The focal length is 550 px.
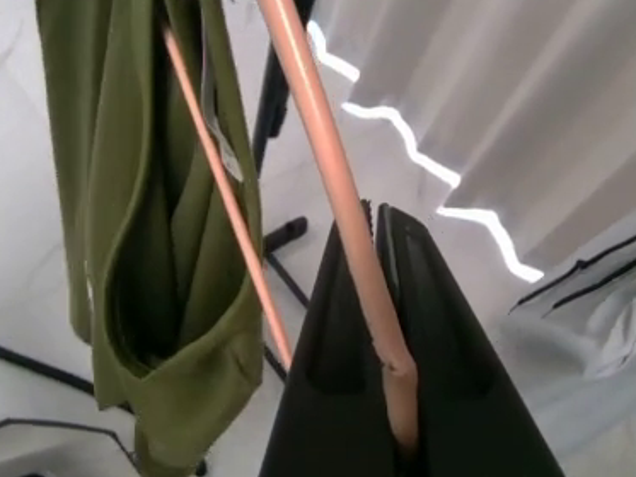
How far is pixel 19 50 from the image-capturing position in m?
1.44

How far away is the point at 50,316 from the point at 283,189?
613 mm

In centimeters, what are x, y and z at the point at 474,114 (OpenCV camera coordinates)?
(38.6, -30.6, 135.3)

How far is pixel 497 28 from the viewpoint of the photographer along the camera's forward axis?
1185 millimetres

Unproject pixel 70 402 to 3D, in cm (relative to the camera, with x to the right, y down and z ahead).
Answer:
(-47.3, 31.4, 106.0)

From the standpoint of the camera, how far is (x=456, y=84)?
4.427ft

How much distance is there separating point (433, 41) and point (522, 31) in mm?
276

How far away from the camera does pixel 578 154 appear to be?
3.824ft

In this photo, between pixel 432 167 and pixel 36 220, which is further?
pixel 432 167

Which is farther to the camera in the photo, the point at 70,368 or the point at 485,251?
the point at 485,251

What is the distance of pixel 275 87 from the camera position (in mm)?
798

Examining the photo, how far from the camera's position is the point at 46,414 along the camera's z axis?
3.405 feet

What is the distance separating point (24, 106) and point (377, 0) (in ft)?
3.02

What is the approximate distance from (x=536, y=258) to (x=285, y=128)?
2.452 feet

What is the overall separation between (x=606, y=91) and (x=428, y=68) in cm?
48.7

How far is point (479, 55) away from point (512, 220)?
425 millimetres

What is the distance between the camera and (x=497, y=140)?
1.29 meters

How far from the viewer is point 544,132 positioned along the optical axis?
120.0 cm

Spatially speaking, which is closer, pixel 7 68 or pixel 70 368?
pixel 70 368

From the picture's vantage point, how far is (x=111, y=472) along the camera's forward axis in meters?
0.79

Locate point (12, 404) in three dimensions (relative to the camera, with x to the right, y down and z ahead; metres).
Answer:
(-0.569, 0.309, 1.033)
